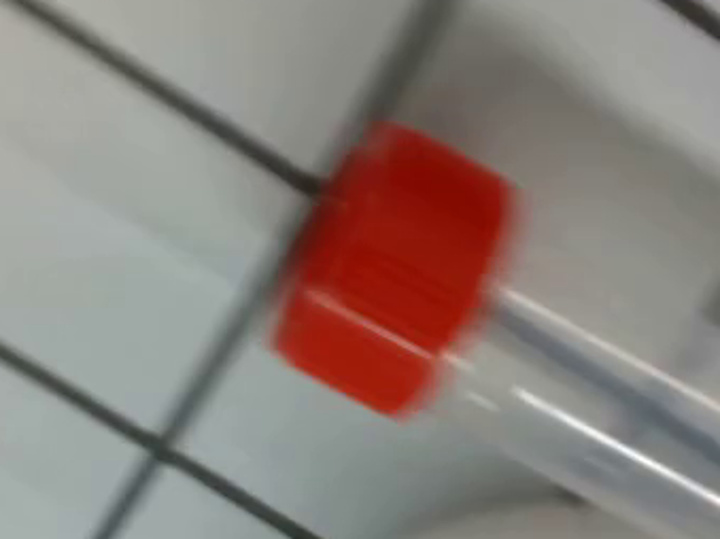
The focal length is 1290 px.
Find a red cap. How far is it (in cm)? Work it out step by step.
Location: (393, 266)
Edges: (332, 386), (459, 153)
Size in pixels = sqrt((459 - 332)^2 + (386 - 153)^2) = 265 px
Physical size: about 2.8 cm
Distance = focal length * physical size / size in pixels = 1290 * 2.8 / 265 = 13.6 cm
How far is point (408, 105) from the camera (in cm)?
15.6
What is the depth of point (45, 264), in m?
0.164
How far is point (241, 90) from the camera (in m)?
0.156
